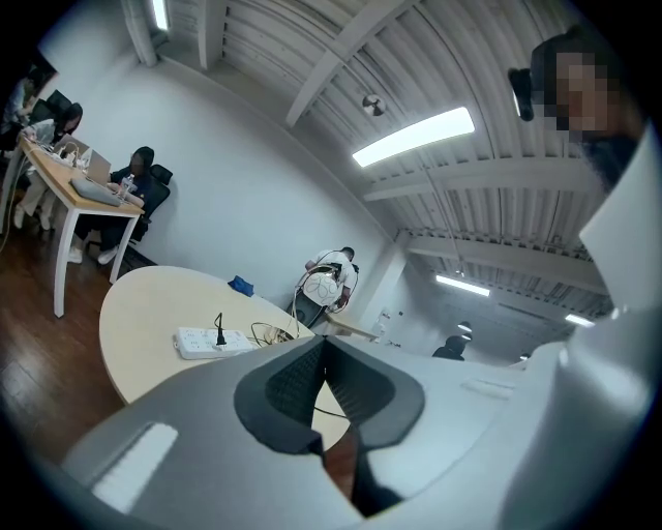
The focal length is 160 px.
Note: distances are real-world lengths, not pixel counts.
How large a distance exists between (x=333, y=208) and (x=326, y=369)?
247.0 centimetres

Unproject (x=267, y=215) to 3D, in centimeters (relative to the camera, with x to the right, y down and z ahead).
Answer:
(-78.0, -60.8, 189.9)

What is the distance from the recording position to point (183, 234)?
4.606 feet

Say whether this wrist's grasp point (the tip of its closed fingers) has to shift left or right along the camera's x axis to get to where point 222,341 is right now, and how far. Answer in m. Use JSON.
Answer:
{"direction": "left", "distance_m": 0.288}

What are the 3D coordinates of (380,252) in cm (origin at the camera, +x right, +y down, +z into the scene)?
(109.9, -22.4, 316.7)

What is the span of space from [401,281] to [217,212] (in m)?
4.10

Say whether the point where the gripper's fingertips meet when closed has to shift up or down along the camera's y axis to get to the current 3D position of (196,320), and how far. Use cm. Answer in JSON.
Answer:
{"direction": "down", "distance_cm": 13.0}

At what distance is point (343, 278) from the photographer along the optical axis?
1.68 m

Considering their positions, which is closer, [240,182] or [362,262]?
[240,182]

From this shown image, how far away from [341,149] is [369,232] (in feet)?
5.03

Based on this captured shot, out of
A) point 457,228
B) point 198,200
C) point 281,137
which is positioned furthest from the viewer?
point 457,228

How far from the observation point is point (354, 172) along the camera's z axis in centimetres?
234.1

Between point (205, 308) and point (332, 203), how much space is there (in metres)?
2.23

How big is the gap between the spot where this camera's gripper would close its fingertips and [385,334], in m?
4.66

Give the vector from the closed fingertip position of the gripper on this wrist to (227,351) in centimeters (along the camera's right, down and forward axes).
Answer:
(-27.0, 17.8, 22.3)

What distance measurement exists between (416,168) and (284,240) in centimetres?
203.3

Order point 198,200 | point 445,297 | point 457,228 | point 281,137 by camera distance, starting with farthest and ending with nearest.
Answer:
point 445,297, point 457,228, point 281,137, point 198,200

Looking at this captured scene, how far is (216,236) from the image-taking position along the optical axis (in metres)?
1.62

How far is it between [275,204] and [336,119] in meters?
1.40

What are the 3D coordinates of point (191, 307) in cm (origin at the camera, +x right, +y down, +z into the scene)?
(-47.0, 15.7, 42.7)

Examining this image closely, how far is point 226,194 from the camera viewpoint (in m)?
1.57

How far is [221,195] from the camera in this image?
1551mm

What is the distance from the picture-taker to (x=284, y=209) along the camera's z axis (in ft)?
6.56

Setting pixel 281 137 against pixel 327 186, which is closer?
pixel 281 137

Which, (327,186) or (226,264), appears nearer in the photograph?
(226,264)

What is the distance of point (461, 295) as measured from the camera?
429.2cm

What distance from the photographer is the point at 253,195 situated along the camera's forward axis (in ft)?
5.74
